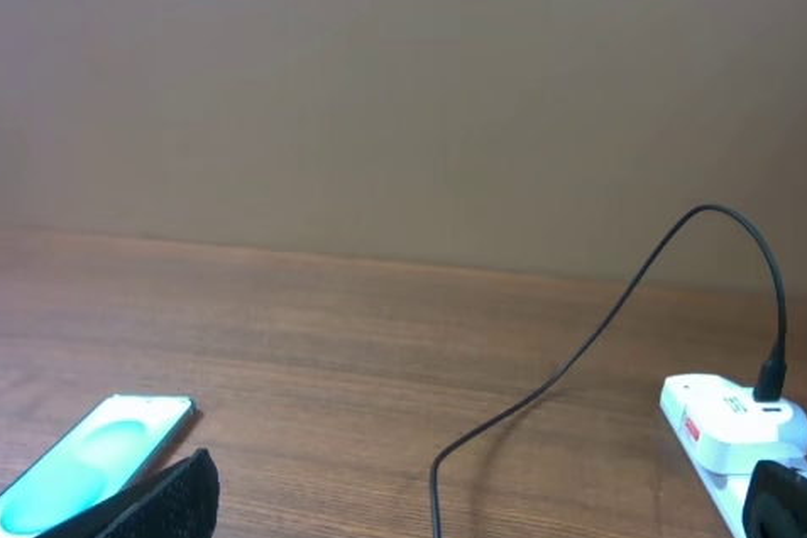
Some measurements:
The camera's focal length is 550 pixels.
How far laterally do the gripper fingers have to travel to be aligned with the white plug near (736, 430)?
[a] right by 142 millimetres
[b] left by 142 millimetres
[a] right by 142 millimetres
Which way is the phone near (98, 457), left or right of the gripper jaws?
[a] left
[b] right
[a] left
Suppose you drive the end effector forward by 80 millimetres. Would you still come up short of the white plug near (736, 430)?
[a] Yes
[b] No
[a] Yes
